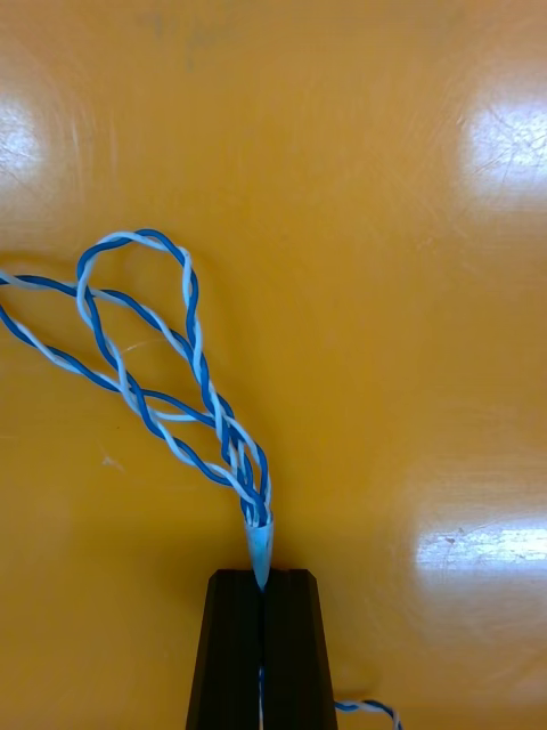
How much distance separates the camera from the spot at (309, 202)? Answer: Roughly 8.2 cm
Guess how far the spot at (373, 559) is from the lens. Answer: Roughly 10.3 cm
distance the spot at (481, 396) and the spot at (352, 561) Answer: Roughly 4.7 cm
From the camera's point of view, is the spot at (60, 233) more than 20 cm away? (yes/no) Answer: No
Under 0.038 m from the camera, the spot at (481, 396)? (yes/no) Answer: No
